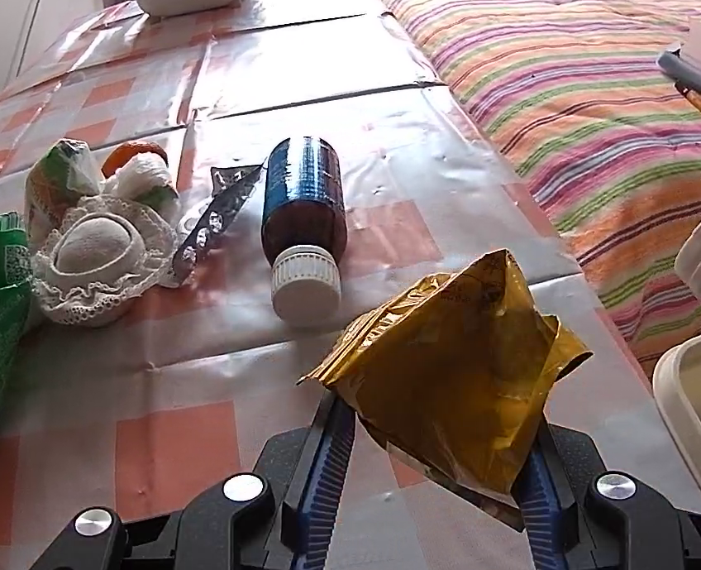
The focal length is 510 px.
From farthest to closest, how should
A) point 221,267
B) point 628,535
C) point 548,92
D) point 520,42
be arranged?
point 520,42
point 548,92
point 221,267
point 628,535

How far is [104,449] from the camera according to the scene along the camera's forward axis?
0.193m

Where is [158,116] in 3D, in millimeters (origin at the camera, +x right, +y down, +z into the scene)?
(-176, -148, 418)

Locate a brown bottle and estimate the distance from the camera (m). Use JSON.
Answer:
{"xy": [304, 221], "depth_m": 0.234}

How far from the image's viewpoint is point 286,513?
0.254 ft

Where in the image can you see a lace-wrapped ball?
(97,255)

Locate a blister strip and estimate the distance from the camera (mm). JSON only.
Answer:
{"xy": [214, 225], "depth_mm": 274}

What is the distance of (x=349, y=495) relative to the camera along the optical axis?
174 mm

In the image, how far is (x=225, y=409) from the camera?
205 millimetres

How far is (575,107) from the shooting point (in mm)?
367

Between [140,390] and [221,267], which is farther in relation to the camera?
[221,267]

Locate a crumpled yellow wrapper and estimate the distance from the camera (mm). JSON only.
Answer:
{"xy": [463, 380], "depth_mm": 101}

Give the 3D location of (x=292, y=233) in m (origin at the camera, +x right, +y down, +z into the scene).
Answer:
(-0.027, -0.023, 0.232)

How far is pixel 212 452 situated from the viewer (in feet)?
0.626

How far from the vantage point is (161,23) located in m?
0.658

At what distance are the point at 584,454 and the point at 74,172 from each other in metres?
0.289

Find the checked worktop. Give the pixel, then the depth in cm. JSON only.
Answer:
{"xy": [177, 470], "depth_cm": 18.6}

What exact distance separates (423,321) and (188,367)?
0.150 metres

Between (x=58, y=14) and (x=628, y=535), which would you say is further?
(x=58, y=14)

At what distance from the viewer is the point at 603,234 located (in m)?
0.290

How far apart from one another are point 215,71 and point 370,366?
46.3cm

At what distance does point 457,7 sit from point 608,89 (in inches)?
11.98
